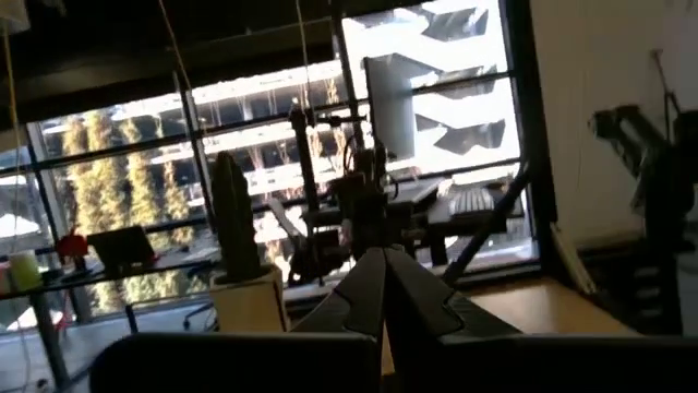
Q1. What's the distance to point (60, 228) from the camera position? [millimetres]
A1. Roughly 3054 millimetres from the viewpoint.

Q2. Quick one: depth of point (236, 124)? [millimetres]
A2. Depth: 3020 millimetres.

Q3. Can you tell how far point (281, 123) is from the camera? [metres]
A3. 3.047 metres or so.

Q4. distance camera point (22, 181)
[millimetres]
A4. Looks like 2964 millimetres.

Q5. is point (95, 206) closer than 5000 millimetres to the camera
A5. yes

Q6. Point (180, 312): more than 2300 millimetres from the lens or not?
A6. yes

